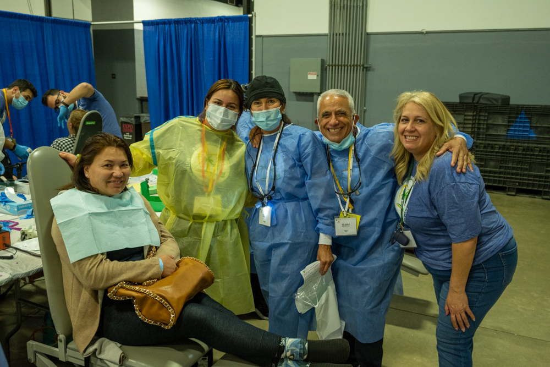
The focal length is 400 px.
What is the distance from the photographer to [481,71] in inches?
205

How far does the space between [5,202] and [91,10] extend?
583cm

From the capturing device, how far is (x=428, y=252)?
147 centimetres

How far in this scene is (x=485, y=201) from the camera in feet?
4.52

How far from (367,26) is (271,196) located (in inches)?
176

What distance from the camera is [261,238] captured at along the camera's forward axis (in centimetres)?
183

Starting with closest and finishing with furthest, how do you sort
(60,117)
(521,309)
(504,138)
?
(521,309) < (60,117) < (504,138)

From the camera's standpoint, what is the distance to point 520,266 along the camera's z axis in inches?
129

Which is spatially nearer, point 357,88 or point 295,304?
point 295,304

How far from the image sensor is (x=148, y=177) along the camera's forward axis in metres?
3.17

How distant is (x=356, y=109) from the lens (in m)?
5.73

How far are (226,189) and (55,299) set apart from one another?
829 mm

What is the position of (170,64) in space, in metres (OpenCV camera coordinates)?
(-1.45, -1.64, 5.54)

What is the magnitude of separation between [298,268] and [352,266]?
24cm

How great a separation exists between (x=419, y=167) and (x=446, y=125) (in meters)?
0.20

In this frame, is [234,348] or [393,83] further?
[393,83]

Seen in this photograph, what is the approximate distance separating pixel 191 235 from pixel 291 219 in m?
0.53

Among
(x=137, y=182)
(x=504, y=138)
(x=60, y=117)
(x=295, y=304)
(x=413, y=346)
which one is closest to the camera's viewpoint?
(x=295, y=304)

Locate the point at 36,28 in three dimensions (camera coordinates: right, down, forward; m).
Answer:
(-3.33, -2.16, 5.58)

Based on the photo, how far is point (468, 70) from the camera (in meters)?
5.25

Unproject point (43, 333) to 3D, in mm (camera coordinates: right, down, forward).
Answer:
(-1214, 786, 2094)

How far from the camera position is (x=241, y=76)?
520 centimetres
